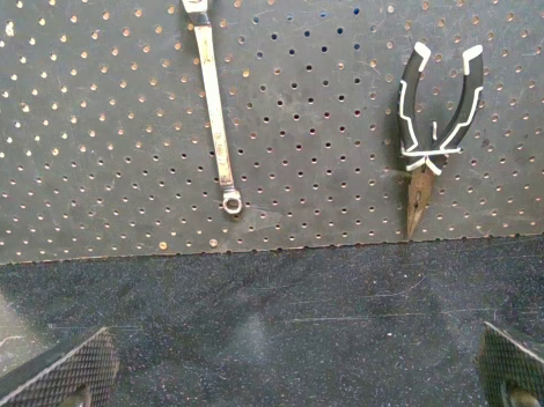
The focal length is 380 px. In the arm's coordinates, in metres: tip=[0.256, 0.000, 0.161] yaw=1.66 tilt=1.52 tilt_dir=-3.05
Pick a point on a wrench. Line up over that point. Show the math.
Wrench: pixel (213, 104)
Spot straight below the gripper: below the image
Gap right in the image ≈ -0.077 m
Gap up in the image ≈ 0.247 m
Image right, in the arm's axes = (cos(yaw), sin(yaw)) = (cos(1.66), sin(1.66)) = (-0.089, 0.996)
Image up, in the arm's axes = (-sin(yaw), cos(yaw)) = (-0.996, -0.089)
Move = gap right × image right + gap up × image up = -0.077 × (-0.089, 0.996) + 0.247 × (-0.996, -0.089) = (-0.239, -0.099) m
Goal = tip + move = (0.256, 0.000) + (-0.239, -0.099) = (0.017, -0.099) m
Distance to move = √((-0.239)² + (-0.099)²) = 0.259 m
Lined up before moving (within 0.02 m)? 0.259 ≥ 0.02, so no
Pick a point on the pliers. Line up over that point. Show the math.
Pliers: pixel (469, 106)
Spot straight below the gripper: below the image
Gap right in the image ≈ 0.121 m
Gap up in the image ≈ 0.219 m
Image right, in the arm's axes = (cos(yaw), sin(yaw)) = (cos(1.66), sin(1.66)) = (-0.089, 0.996)
Image up, in the arm's axes = (-sin(yaw), cos(yaw)) = (-0.996, -0.089)
Move = gap right × image right + gap up × image up = 0.121 × (-0.089, 0.996) + 0.219 × (-0.996, -0.089) = (-0.229, 0.101) m
Goal = tip + move = (0.256, 0.000) + (-0.229, 0.101) = (0.027, 0.101) m
Distance to move = √((-0.229)² + 0.101²) = 0.250 m
Lined up before moving (within 0.02 m)? 0.250 ≥ 0.02, so no
